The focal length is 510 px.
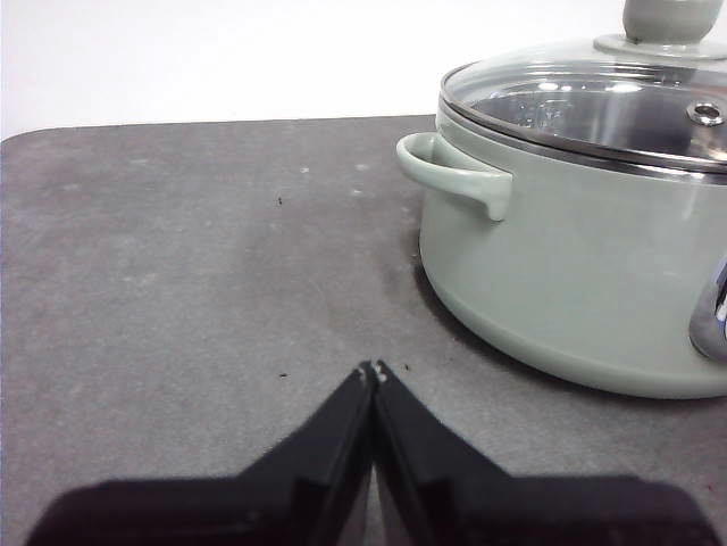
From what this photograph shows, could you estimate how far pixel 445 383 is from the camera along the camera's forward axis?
296mm

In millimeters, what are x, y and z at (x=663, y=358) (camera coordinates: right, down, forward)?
(137, 40, 244)

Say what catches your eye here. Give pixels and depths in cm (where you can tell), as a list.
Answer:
- glass lid [592,107]
- dark grey tabletop [172,262]: 40.7 cm
- steamer [568,283]: 24.3 cm

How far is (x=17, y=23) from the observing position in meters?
0.638

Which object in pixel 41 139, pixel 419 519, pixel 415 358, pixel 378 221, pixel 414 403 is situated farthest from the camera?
pixel 41 139

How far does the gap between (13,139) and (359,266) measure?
0.551m

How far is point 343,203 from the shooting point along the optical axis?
0.503m

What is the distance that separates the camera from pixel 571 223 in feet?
0.757

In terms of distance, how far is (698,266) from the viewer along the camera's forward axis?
0.714ft

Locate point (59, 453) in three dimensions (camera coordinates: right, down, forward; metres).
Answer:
(-0.153, 0.088, 0.254)

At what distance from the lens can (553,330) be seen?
0.258m

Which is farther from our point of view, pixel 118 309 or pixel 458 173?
pixel 118 309

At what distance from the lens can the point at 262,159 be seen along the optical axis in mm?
601

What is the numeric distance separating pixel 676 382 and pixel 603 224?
92 mm

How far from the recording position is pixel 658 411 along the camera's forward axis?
11.00 inches

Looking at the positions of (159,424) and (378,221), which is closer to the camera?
(159,424)

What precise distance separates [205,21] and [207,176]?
25.7cm

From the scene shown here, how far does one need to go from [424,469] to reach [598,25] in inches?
33.11
